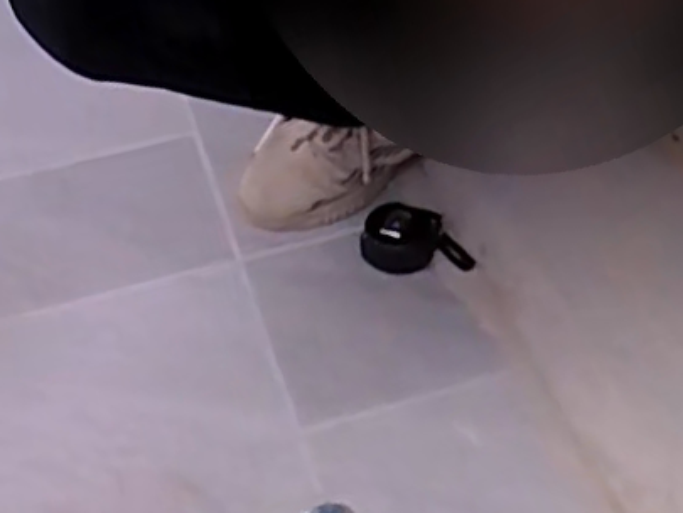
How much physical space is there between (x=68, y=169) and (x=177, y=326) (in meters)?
0.25

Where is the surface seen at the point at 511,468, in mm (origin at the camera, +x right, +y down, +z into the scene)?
(124, 154, 710)

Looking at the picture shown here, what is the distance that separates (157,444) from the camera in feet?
2.46

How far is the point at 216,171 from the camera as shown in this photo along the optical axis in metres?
0.96

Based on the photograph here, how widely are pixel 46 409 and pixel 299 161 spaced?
311 mm

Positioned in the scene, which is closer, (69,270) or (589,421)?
(589,421)

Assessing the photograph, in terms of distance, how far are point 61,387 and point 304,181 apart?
0.28 m

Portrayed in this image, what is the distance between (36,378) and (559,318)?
0.43 metres

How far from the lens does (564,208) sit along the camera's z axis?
894 mm

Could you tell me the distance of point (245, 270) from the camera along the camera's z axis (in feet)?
2.82

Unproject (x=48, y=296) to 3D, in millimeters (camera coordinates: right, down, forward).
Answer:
(-256, 35, 846)

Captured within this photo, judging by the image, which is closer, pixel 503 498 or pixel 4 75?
pixel 503 498

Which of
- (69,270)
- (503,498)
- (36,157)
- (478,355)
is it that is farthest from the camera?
(36,157)

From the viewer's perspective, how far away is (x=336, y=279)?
0.84 metres

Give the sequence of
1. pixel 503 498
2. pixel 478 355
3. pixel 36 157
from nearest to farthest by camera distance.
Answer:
pixel 503 498
pixel 478 355
pixel 36 157

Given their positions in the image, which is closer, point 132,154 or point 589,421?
point 589,421

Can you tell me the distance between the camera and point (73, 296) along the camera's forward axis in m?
0.85

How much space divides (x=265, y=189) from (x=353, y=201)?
0.08 meters

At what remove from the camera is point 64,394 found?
30.85 inches

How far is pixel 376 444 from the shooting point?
72.9 centimetres

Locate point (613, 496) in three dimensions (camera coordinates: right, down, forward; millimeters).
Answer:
(191, 169, 688)

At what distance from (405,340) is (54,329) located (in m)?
0.30

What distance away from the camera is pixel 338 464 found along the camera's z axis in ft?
2.38
